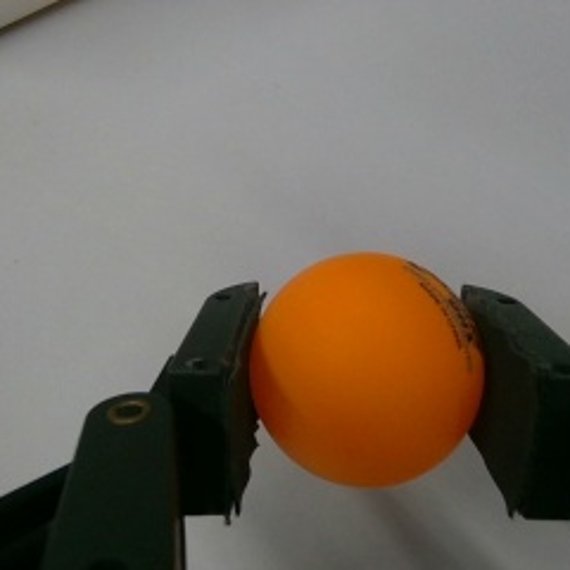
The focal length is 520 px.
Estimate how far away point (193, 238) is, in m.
0.182
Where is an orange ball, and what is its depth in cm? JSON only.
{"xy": [366, 362], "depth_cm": 7.4}
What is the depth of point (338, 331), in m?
0.076
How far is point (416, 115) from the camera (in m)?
0.208
